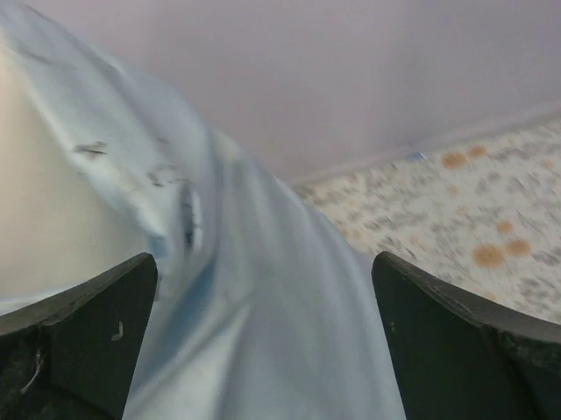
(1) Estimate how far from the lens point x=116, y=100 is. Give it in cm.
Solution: Its depth is about 21.0 cm.
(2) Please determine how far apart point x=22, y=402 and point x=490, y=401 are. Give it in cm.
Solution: I'd say 8.8 cm.
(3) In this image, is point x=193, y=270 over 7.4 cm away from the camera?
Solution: Yes
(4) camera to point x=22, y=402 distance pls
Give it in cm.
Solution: Roughly 6.7 cm from the viewpoint.
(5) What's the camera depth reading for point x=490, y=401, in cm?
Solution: About 7.3 cm.
